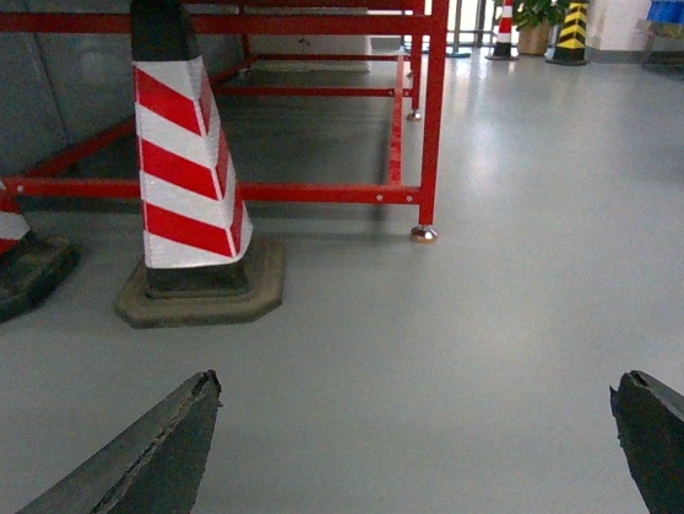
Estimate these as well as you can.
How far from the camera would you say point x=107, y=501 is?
6.9cm

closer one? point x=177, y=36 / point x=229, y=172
Point x=177, y=36

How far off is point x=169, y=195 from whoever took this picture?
102.4cm

